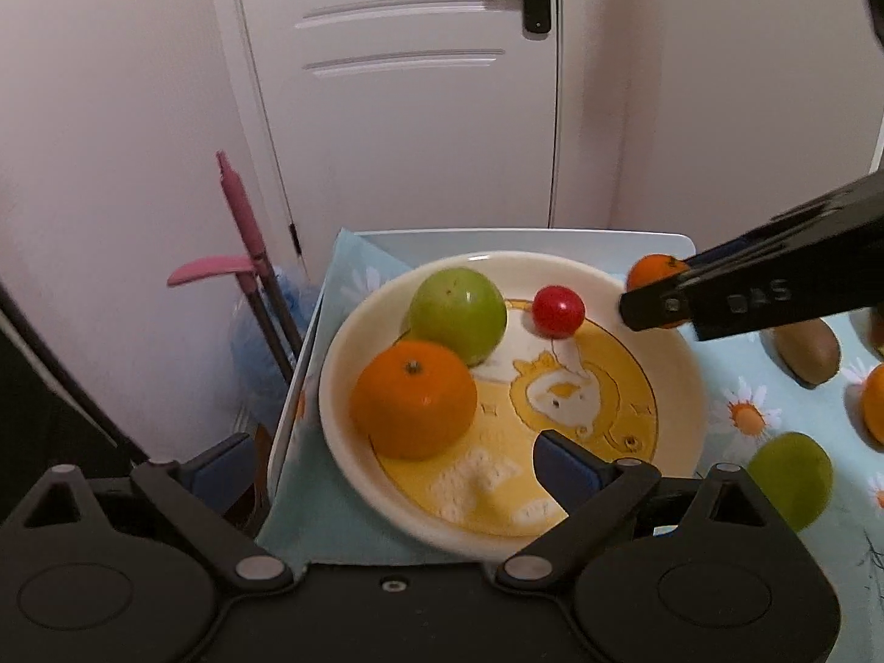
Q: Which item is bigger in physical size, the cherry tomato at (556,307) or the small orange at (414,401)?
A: The small orange.
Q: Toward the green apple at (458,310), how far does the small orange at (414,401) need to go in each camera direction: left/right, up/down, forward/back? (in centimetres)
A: 2.4 cm to the right, 4.1 cm up, 3.5 cm forward.
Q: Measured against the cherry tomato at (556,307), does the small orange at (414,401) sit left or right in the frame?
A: Left.
